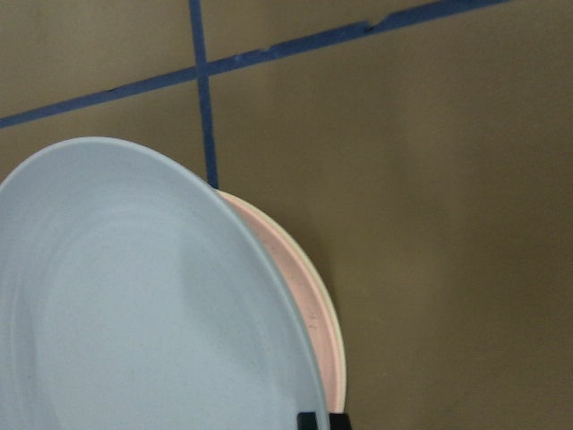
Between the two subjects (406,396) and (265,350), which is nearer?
(265,350)

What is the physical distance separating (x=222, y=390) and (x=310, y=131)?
0.535ft

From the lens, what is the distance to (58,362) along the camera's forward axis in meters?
0.217

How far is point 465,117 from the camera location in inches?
9.07

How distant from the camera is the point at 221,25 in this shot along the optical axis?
0.292 meters

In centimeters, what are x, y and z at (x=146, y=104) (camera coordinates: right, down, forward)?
(-11.1, -8.6, 32.5)

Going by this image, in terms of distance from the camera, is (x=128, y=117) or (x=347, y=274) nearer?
(x=347, y=274)

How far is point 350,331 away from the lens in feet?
0.859

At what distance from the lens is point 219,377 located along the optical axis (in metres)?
0.180

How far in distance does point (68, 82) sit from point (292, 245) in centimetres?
25.7

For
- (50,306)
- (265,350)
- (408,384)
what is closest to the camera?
(265,350)

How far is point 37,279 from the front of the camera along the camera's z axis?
0.216 metres

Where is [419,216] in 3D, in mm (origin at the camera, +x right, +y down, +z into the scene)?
(77, 2, 243)

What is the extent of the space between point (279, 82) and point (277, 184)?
6.8cm

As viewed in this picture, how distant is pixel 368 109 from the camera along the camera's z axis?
0.252m

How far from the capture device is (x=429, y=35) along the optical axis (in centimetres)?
23.5

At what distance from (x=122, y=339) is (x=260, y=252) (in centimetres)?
8.9

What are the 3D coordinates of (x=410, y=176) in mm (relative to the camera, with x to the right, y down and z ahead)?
(72, -22, 244)

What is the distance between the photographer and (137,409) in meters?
0.198

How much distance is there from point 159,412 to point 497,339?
0.181 metres

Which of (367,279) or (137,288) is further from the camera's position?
(367,279)

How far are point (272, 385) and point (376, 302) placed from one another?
10.5 centimetres

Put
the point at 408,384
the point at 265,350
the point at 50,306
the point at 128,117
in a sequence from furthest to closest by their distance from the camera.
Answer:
the point at 128,117
the point at 408,384
the point at 50,306
the point at 265,350
